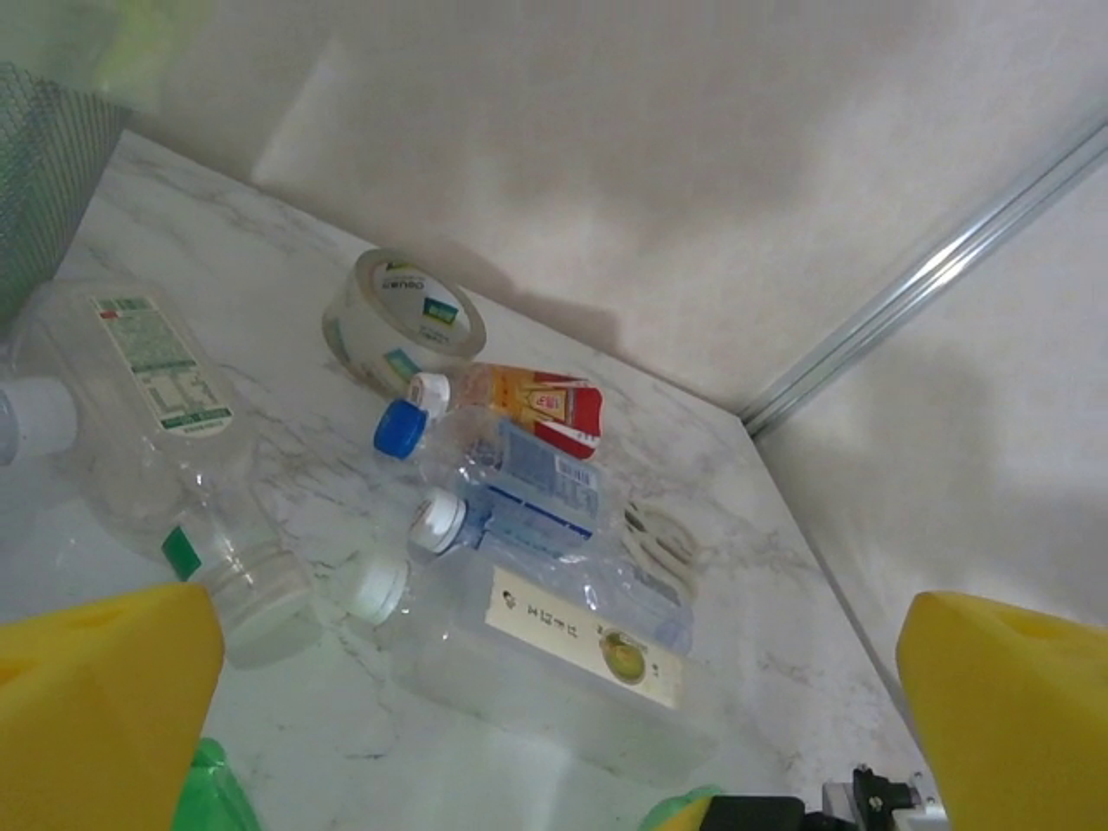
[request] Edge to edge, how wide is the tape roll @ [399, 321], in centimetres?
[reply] ~8.8 cm
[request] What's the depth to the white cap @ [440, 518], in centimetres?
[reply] ~34.9 cm
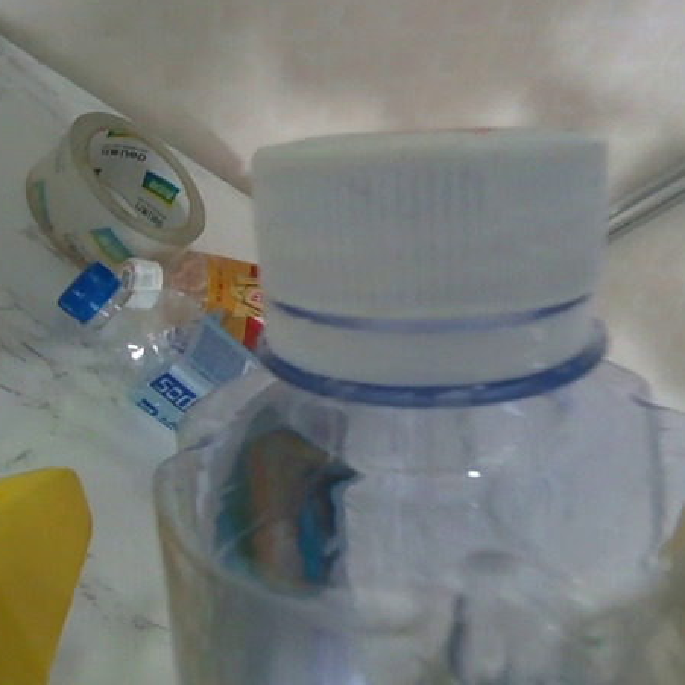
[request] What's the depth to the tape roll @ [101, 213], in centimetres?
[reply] ~34.7 cm
